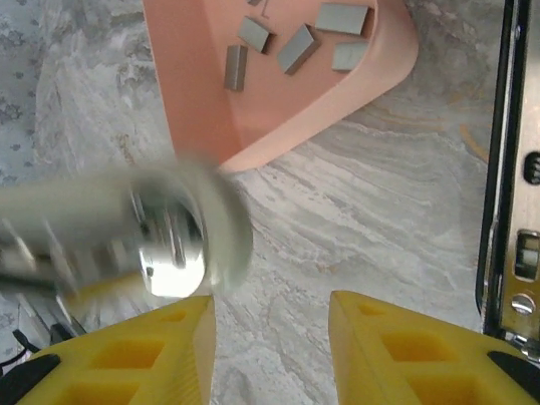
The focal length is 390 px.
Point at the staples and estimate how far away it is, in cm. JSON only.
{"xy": [297, 47], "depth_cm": 19.4}
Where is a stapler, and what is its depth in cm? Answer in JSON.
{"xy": [538, 144], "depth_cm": 10.4}
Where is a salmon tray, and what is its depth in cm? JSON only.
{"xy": [192, 74], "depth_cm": 23.4}
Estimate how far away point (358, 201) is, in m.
0.177
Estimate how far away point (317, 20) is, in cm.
18.5
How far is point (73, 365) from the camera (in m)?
0.062
